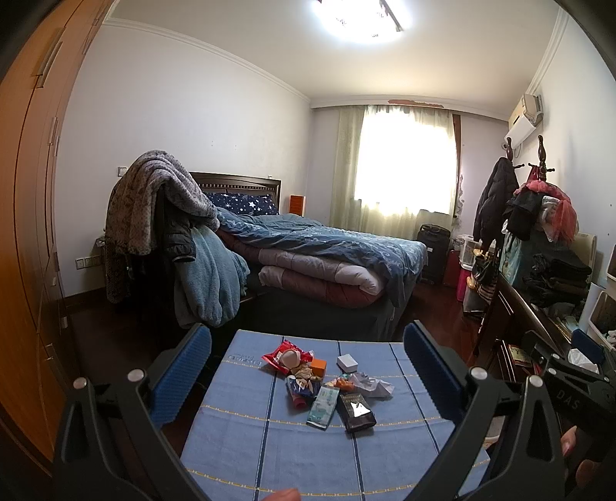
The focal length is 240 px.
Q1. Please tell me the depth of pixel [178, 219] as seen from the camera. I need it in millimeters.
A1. 729

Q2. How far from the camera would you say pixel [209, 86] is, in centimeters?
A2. 190.7

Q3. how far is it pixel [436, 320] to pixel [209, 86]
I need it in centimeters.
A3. 330.9

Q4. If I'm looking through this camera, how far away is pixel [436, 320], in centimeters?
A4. 188.9

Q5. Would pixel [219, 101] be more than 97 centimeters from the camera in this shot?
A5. Yes.

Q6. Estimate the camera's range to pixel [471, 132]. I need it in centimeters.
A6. 244.3

